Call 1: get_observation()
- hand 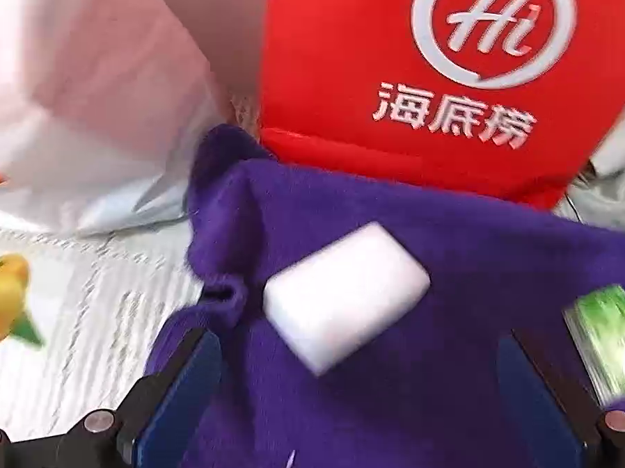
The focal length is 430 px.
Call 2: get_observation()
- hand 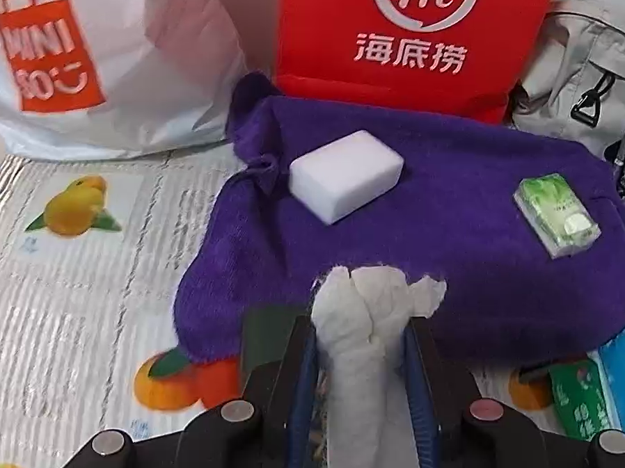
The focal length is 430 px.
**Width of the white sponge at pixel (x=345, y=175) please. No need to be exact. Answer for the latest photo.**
Roughly 6 cm.

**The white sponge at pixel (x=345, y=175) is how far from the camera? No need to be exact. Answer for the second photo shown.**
Roughly 32 cm.

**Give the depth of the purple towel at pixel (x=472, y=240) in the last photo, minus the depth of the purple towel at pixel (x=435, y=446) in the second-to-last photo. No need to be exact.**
13 cm.

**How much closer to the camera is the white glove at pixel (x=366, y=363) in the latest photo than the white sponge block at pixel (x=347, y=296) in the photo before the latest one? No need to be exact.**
11 cm.

